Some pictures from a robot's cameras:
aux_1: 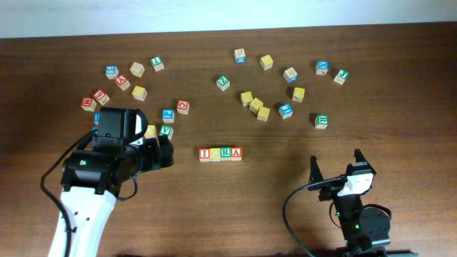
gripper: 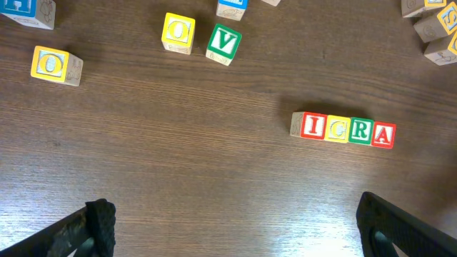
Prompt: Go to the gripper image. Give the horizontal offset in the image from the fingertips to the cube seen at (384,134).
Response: Right by 188 mm

